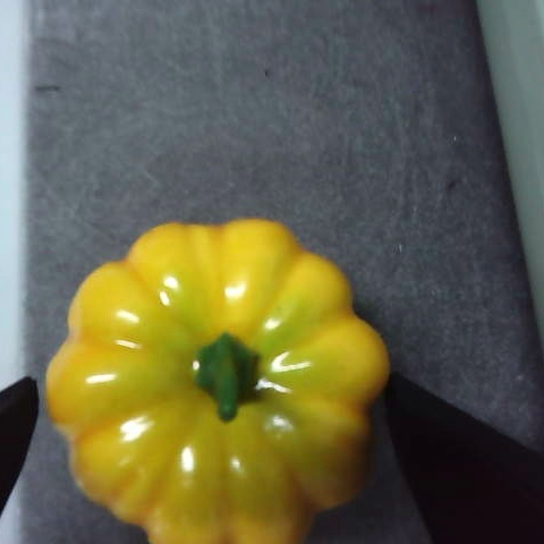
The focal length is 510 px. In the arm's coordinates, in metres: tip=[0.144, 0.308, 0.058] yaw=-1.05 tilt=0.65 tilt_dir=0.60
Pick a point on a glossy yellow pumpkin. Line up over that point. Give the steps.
Glossy yellow pumpkin: pixel (213, 380)
Spot straight below the gripper: (214, 393)
Gap right in the image ≈ 0.000 m
Gap up in the image ≈ 0.001 m
Image right, in the arm's axes = (cos(yaw), sin(yaw)) = (cos(-1.05), sin(-1.05)) = (0.498, -0.867)
Image up, in the arm's axes = (-sin(yaw), cos(yaw)) = (0.867, 0.498)
Move = gap right × image right + gap up × image up = 0.000 × (0.498, -0.867) + 0.001 × (0.867, 0.498) = (0.001, 0.000) m
Goal = tip + move = (0.144, 0.308) + (0.001, 0.000) = (0.145, 0.308) m
Distance to move = √(0.001² + 0.000²) = 0.001 m
Already lined up (within 0.02 m)? 0.001 < 0.02, so yes
